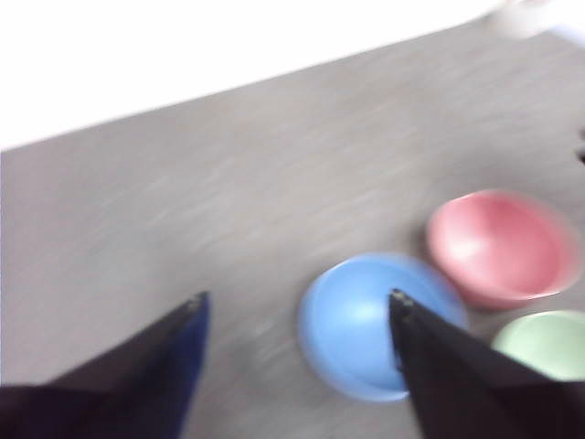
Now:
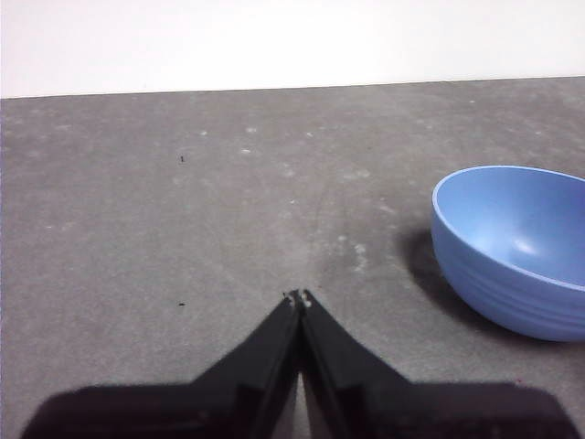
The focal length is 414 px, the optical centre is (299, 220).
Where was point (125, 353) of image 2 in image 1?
out of view
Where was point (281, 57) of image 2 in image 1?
[163, 78]
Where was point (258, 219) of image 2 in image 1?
hidden
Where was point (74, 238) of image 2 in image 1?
[41, 372]
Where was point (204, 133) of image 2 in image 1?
[111, 200]
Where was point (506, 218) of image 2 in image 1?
[364, 286]
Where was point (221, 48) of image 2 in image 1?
[100, 85]
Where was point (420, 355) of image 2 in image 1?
[312, 418]
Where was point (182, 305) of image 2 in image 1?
hidden
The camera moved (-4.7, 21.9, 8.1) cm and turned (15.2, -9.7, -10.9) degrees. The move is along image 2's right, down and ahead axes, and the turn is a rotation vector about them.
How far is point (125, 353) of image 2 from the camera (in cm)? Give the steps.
Match in image 1: out of view, so can't triangulate
Depth by eye ≈ 26.0 cm
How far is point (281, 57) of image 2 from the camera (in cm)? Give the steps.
Match in image 1: (163, 78)
Lens distortion: small
With the camera's turn undone = (163, 78) rotated by (-15.2, 9.7, 10.9) degrees = (259, 181)
Parallax in y = 181 - 57 = 124 px
Pixels from centre = 181 - 220 = -39 px
Depth = (focal length × move down - pixels from centre × move ahead) / parallax = (414 × 21.9 - (-39) × 8.1) / 124 = (9066.6 - (-315.9)) / 124 = 9382.5 / 124 = 75.7 cm
